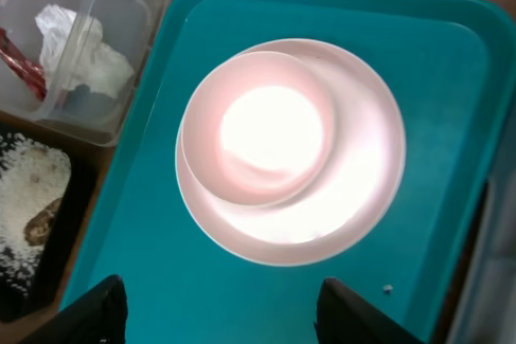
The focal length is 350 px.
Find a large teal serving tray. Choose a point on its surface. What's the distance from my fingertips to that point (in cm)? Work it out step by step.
Where the fingertips would meet: at (219, 295), depth ≈ 9.5 cm
Large teal serving tray: at (221, 308), depth ≈ 29.9 cm
Forward = object depth - fingertip depth = 29.9 - 9.5 = 20.4 cm
Right of the fingertips ≈ 0.1 cm
Down from the fingertips ≈ 8.7 cm
Distance = √(forward² + right² + down²) = √(20.4² + 0.1² + 8.7²) = 22.2 cm
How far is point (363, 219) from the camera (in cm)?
25.1
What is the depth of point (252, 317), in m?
0.288
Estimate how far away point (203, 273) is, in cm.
31.1
